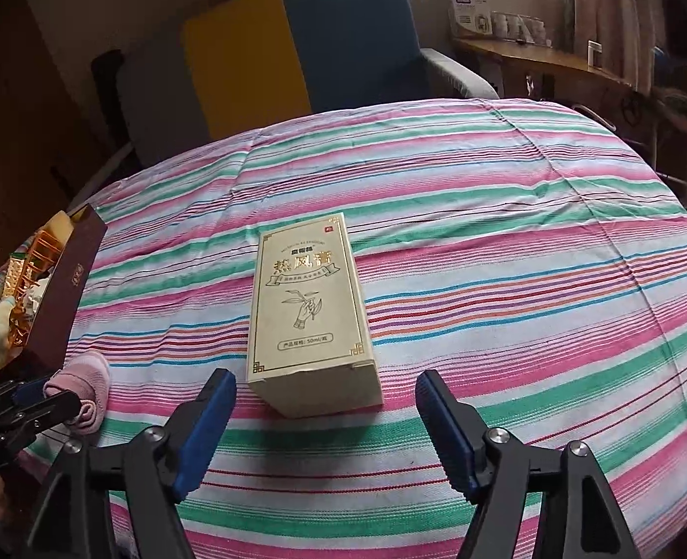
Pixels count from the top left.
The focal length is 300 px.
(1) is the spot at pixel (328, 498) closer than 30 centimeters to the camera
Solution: Yes
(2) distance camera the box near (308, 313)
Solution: 12.9 centimeters
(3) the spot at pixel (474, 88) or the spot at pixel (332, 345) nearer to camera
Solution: The spot at pixel (332, 345)
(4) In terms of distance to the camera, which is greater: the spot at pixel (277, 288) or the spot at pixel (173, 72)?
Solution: The spot at pixel (173, 72)
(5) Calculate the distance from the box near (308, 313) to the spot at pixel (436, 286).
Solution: 9.4 centimeters
